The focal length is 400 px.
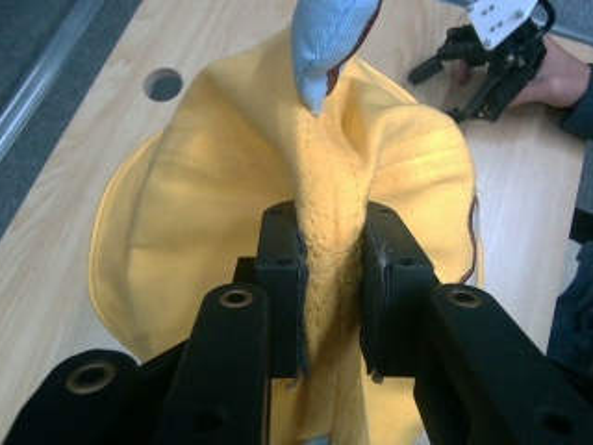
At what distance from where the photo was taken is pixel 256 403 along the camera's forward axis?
0.050 metres

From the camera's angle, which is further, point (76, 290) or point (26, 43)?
point (26, 43)

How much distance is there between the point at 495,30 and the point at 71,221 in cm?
48.9

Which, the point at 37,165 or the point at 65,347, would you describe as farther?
the point at 37,165

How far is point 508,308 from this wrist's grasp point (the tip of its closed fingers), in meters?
0.397

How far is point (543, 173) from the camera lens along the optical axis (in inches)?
18.88

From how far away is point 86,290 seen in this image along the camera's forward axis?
0.434 metres

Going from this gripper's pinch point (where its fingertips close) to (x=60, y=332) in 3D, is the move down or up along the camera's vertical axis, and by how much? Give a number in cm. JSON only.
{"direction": "down", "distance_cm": 11.0}

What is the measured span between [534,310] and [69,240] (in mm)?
518

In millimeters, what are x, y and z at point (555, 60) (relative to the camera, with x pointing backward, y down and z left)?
(-431, -173, -276)

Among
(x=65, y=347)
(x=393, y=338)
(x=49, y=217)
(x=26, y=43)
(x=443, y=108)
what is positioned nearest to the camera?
(x=393, y=338)

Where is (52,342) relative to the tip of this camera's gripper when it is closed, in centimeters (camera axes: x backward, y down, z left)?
(-30.5, 11.9, 26.6)

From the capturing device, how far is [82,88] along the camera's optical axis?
122.1 centimetres

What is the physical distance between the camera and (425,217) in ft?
0.356

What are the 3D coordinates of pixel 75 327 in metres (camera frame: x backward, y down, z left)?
(-0.423, 0.112, 0.236)

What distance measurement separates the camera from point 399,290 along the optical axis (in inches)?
2.98

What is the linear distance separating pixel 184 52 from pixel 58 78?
950 mm

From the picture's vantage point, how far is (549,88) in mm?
436

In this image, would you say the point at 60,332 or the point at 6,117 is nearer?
the point at 60,332

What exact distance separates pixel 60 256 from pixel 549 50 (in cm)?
58.0

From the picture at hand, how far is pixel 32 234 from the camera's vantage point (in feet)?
1.482

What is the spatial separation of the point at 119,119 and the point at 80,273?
7.61 inches

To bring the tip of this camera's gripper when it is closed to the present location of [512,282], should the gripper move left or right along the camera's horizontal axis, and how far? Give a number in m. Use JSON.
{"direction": "right", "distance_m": 0.229}

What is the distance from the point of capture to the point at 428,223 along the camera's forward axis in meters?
0.109

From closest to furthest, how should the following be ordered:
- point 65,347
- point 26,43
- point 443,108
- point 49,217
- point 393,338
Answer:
point 393,338, point 65,347, point 49,217, point 443,108, point 26,43

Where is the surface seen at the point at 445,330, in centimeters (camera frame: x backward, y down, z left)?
(-6.5, 1.7, -2.4)

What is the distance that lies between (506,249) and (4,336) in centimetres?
55.5
